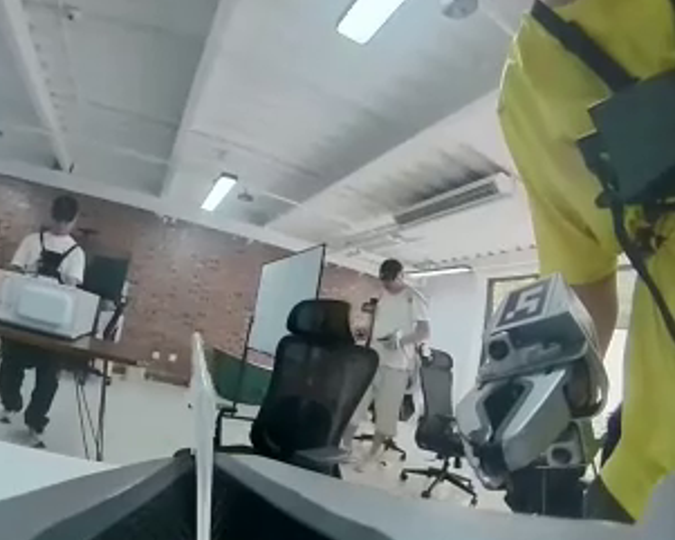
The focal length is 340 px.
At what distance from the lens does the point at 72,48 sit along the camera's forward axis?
1.94 meters

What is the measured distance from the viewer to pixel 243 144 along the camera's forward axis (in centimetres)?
353.5

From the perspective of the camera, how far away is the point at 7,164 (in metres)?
3.17

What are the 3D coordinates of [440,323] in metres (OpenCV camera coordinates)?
(1.928, 0.968, 6.537)

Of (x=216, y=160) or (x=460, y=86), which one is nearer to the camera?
(x=460, y=86)

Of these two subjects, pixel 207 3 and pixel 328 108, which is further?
pixel 328 108

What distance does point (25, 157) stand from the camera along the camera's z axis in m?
3.31

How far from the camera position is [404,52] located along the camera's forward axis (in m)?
2.28

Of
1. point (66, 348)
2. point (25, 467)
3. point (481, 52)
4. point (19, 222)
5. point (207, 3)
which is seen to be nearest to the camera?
point (25, 467)

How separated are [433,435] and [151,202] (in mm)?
4650

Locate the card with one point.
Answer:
(200,386)

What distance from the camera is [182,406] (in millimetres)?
3457

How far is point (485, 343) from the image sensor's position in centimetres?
32.3

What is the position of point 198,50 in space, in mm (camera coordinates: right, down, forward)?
(-934, -1721, 2205)

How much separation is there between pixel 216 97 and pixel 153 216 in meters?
2.52

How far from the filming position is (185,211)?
15.763ft

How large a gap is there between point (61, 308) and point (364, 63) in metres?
2.57

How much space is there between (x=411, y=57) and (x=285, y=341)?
2.13m
